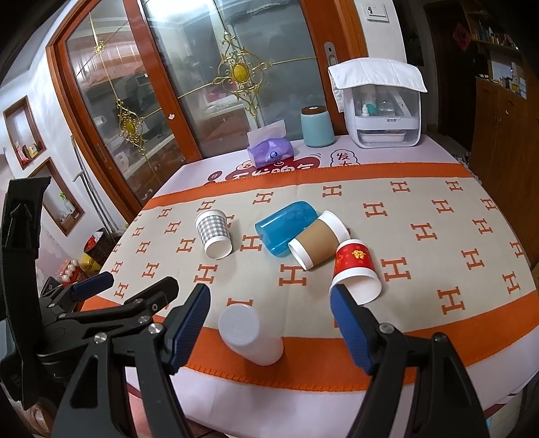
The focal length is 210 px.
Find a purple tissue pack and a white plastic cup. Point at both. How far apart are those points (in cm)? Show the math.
Purple tissue pack: at (272, 151), depth ≈ 61.8 cm
White plastic cup: at (242, 330), depth ≈ 19.6 cm
Difference across the image ≈ 35.8 cm
Depth difference = 61.8 - 19.6 = 42.2 cm
Straight-line distance = √(difference across the image² + depth difference²) = √(35.8² + 42.2²) = 55.3 cm
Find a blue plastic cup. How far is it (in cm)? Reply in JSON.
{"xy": [276, 230], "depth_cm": 34.2}
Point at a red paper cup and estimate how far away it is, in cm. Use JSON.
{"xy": [354, 271], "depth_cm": 23.4}
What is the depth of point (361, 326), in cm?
7.9
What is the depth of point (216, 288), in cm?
35.2
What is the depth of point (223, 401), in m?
0.207
